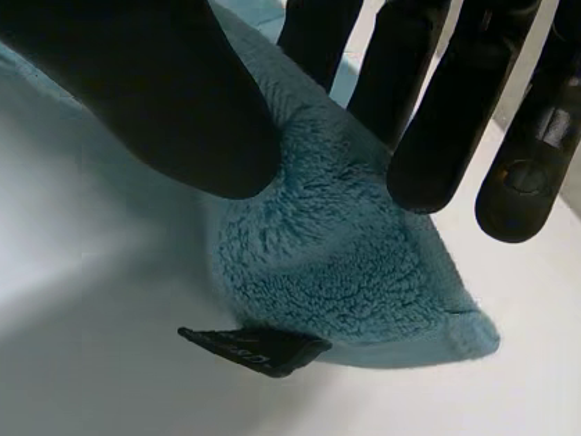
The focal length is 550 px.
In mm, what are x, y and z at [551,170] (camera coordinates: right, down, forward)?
(56, -10, 113)

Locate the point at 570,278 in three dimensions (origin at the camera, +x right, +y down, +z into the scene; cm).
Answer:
(26.9, 5.8, 50.1)

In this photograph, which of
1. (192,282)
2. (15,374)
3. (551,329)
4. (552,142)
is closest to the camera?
(552,142)

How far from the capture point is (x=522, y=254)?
1.547 feet

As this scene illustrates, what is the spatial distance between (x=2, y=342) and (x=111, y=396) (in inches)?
1.54

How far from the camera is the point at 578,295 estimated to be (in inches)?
19.20

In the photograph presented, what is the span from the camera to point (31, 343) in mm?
190

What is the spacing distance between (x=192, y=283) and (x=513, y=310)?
263mm

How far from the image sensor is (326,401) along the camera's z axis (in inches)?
9.63

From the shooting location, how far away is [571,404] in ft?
1.18

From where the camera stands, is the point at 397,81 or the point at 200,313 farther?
the point at 200,313

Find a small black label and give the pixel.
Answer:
[251,347]

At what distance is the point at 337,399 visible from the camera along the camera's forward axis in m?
0.25

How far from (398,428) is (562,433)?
0.485 feet

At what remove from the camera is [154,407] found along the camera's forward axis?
20.0cm

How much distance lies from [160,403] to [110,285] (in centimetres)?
4.9

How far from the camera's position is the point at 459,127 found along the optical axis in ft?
0.40
